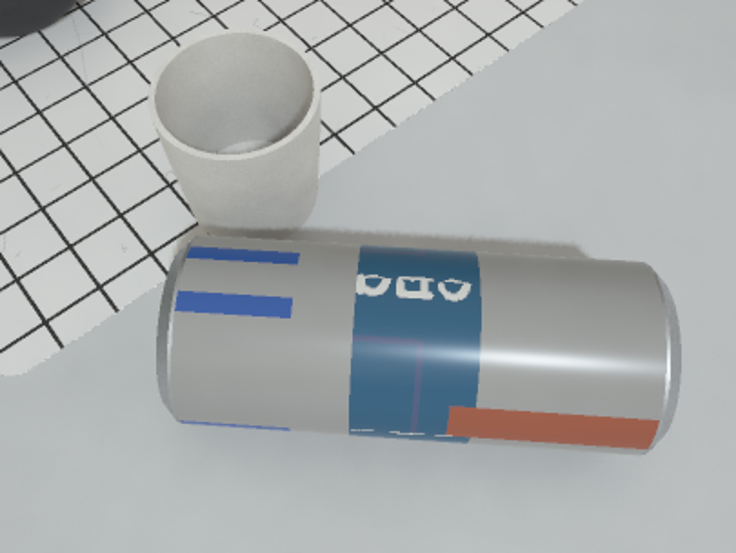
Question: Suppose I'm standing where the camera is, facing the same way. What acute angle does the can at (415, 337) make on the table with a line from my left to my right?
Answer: 4 degrees

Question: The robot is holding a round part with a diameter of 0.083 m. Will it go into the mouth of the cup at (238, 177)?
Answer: No

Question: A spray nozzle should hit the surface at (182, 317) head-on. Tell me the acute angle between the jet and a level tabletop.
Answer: 72 degrees

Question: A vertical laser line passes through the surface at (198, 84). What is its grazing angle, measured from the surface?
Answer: 3 degrees

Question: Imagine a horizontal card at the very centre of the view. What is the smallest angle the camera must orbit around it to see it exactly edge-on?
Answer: 62 degrees

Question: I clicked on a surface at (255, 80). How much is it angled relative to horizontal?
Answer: 87 degrees

